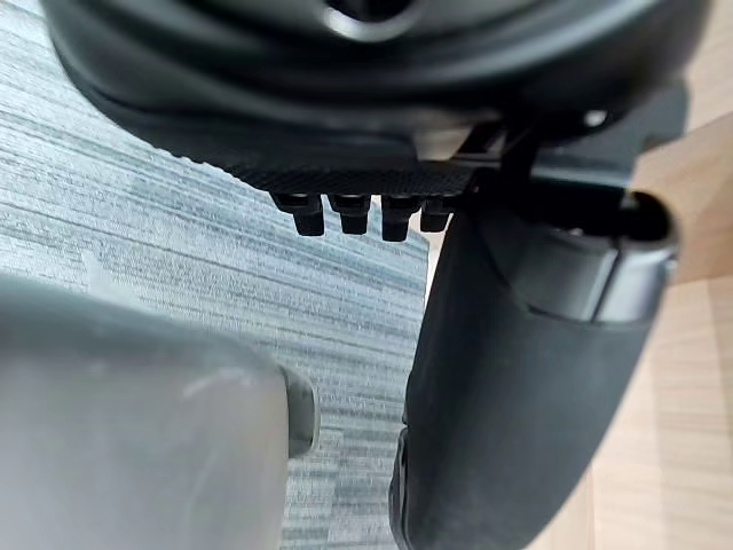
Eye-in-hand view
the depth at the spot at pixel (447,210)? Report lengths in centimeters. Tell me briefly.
In this image, the depth of the spot at pixel (447,210) is roughly 10.7 cm.

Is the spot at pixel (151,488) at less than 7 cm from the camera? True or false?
False

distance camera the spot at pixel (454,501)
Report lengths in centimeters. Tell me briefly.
The spot at pixel (454,501) lies at roughly 6.6 cm from the camera.

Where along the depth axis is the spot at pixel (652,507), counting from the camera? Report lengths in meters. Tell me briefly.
From where the picture was taken, the spot at pixel (652,507) is about 0.488 m away.

